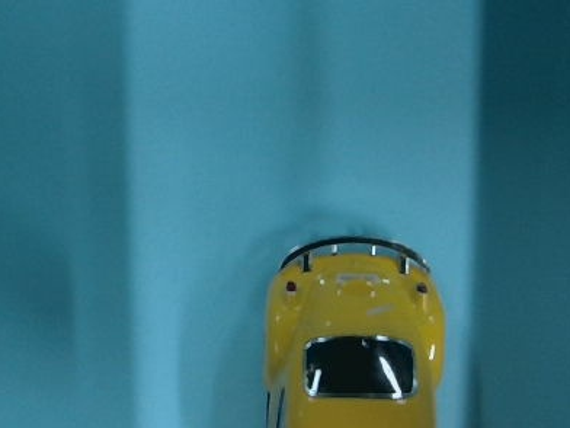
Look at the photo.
Prompt: What is the depth value of the spot at pixel (x=197, y=139)? Give it in mm. Roughly is fine.
Response: From where the picture was taken, the spot at pixel (x=197, y=139) is about 188 mm away.

Prompt: distance the spot at pixel (x=338, y=268) and the spot at pixel (x=220, y=32)
Give it in mm. Roughly is fine.
Response: Going straight from the spot at pixel (x=338, y=268) to the spot at pixel (x=220, y=32) covers 72 mm.

Prompt: Estimate the camera's range to the spot at pixel (x=210, y=373). Give it in mm. Roughly is fine.
Response: The distance between the camera and the spot at pixel (x=210, y=373) comes out to 198 mm.

Prompt: Could you estimate how far the spot at pixel (x=541, y=370) is from the camera? Give it in mm. Roughly is fine.
Response: The camera sees the spot at pixel (x=541, y=370) at a depth of 197 mm.

Prompt: What is the depth value of the spot at pixel (x=338, y=268)? Give it in mm. Roughly is fine.
Response: From the lens, the spot at pixel (x=338, y=268) is about 173 mm away.

Prompt: In this image, is the spot at pixel (x=201, y=338) over 100 mm away from the camera?
Response: Yes

Prompt: Camera-to-spot at pixel (x=230, y=238) range? Give it in mm. Roughly is fine.
Response: Relative to the camera, the spot at pixel (x=230, y=238) sits at a depth of 192 mm.

Prompt: Say the depth of the spot at pixel (x=220, y=32). Give it in mm. Roughly is fine.
Response: The spot at pixel (x=220, y=32) lies at roughly 184 mm from the camera.

